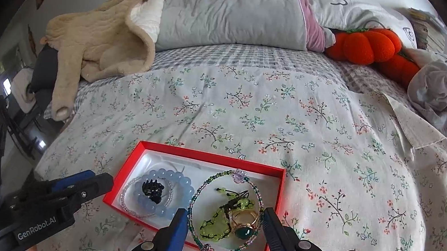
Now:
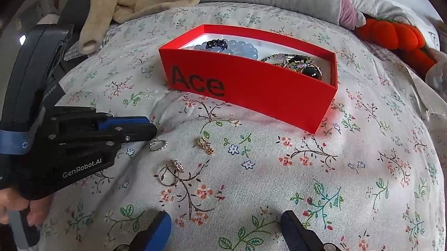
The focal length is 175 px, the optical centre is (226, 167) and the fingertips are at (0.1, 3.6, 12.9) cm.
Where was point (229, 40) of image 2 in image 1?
[167, 170]
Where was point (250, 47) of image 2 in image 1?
[187, 182]
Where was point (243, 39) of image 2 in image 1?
[182, 164]
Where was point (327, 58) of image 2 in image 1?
[275, 175]
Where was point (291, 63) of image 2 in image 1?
[226, 215]
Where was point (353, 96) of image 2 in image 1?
[315, 193]
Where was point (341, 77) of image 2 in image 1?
[303, 164]
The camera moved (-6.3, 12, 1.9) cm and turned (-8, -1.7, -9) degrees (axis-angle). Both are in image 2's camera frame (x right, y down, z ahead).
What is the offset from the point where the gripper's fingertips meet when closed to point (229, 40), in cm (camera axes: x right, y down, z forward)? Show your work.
Same point in image 1: (167, 170)
Lens distortion: too large to triangulate
Depth ≈ 18.3 cm
Right of the camera ≈ 0.4 cm
Down from the camera ≈ -16.5 cm
From the fingertips = (right, down, depth) - fingertips = (0.4, -16.5, 18.3) - (0.1, 3.6, 12.9) = (0.3, -20.1, 5.4) cm
Between the fingers? no
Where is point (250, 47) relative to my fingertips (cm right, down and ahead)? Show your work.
Same point in image 1: (187, 182)
Lens distortion: too large to triangulate
Depth ≈ 16.1 cm
Right of the camera ≈ 2.7 cm
Down from the camera ≈ -13.5 cm
From the fingertips = (right, down, depth) - fingertips = (2.7, -13.5, 16.1) - (0.1, 3.6, 12.9) = (2.6, -17.1, 3.2) cm
Between the fingers? no
